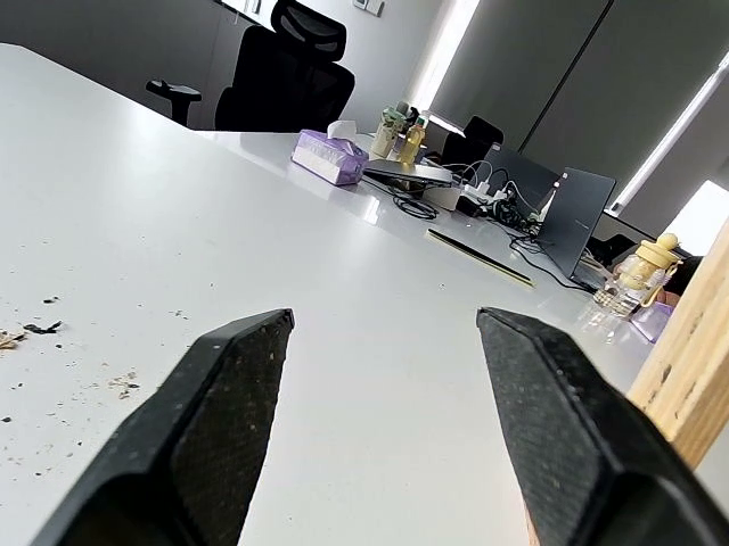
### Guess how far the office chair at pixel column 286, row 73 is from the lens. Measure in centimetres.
~148.0 cm

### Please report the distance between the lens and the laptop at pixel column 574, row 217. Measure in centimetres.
~87.8 cm

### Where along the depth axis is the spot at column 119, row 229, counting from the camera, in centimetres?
~24.2 cm

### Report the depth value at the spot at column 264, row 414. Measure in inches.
~3.2 in

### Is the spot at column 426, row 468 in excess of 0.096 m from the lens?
yes

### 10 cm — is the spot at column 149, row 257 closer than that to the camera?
no

